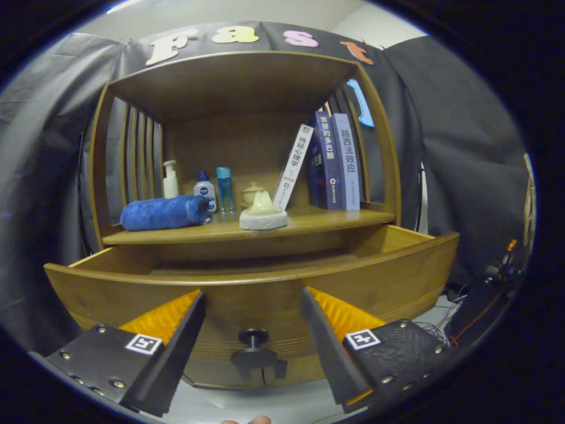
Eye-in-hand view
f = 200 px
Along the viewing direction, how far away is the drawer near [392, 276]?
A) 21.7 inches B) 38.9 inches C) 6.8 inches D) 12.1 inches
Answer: C
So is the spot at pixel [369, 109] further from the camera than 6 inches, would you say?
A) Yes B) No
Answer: A
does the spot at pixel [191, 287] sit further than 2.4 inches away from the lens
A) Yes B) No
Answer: A
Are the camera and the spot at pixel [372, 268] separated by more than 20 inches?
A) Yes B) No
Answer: B
